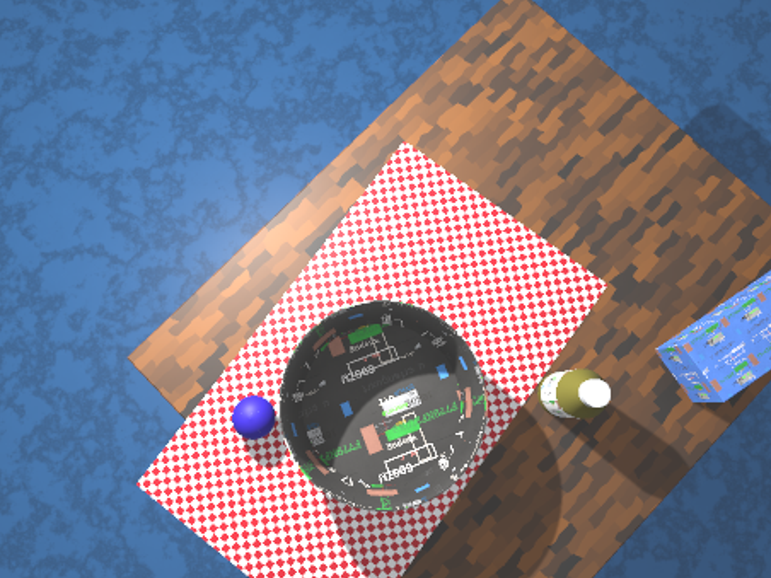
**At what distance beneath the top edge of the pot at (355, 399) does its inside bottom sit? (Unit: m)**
0.103

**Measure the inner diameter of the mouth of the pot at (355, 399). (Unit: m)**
0.230

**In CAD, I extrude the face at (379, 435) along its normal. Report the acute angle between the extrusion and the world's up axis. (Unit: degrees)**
0

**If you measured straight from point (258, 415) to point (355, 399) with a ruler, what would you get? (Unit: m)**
0.127

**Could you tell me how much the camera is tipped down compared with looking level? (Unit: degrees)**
80

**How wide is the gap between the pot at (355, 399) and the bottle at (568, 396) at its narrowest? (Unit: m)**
0.084

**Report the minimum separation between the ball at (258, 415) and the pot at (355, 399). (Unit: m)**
0.022

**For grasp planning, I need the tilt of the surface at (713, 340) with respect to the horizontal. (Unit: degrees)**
0

